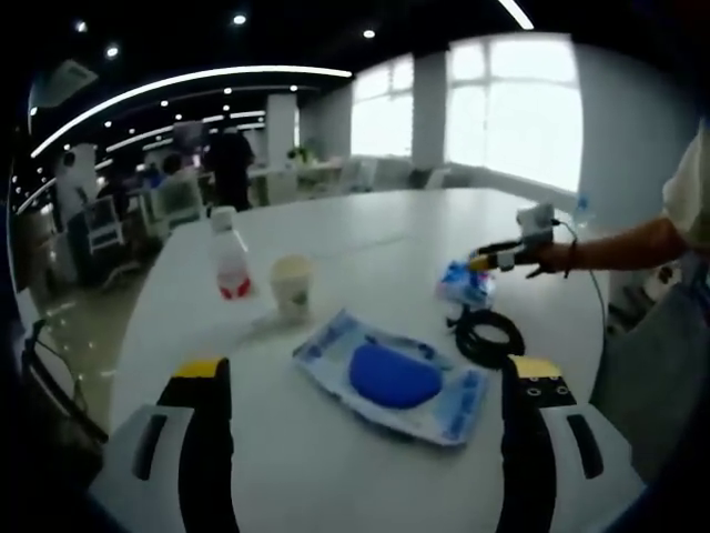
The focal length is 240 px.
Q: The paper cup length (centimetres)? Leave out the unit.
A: 9.9
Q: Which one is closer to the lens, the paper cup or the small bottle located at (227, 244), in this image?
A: small bottle
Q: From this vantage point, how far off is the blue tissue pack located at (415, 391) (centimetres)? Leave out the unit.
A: 21.0
